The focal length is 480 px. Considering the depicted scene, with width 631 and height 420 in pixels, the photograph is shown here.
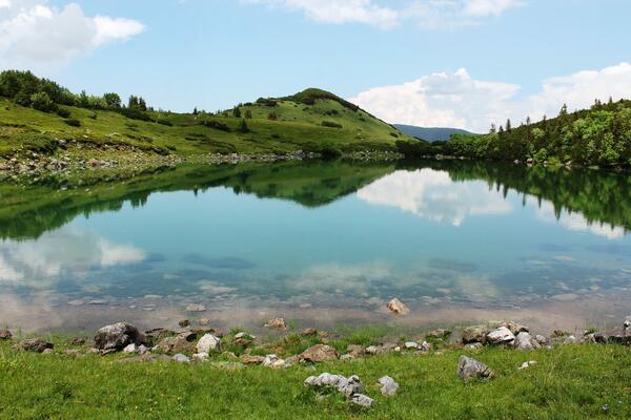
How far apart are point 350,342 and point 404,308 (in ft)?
25.6

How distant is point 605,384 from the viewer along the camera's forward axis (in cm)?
1800

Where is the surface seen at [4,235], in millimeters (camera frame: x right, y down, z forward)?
(-37141, 3079, 57500)

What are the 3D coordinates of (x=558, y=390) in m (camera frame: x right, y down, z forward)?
(8.90, 6.60, 17.59)

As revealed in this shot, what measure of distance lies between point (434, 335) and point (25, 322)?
2592cm

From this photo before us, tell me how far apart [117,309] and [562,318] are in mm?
31097

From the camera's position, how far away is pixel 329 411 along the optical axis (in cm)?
1758

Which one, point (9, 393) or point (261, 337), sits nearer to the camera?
point (9, 393)

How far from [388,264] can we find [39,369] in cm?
3461

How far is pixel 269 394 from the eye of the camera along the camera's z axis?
19.2 meters

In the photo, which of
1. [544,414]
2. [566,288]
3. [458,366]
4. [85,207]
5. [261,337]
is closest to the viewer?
[544,414]

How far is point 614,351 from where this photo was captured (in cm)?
2203

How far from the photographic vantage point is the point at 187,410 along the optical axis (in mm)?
17156

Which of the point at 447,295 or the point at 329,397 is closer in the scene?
the point at 329,397

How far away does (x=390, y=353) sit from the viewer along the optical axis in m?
25.9

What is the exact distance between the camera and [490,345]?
86.5 feet

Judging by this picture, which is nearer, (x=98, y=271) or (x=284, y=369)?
(x=284, y=369)

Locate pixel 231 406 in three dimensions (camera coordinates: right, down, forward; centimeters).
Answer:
(-309, 729, 1778)

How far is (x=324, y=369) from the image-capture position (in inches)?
886

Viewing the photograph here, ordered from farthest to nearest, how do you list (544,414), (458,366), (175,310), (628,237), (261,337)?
(628,237) > (175,310) > (261,337) > (458,366) > (544,414)

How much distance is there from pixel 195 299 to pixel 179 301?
3.88ft

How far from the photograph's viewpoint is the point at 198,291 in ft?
127

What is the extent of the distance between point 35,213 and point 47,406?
6474 centimetres
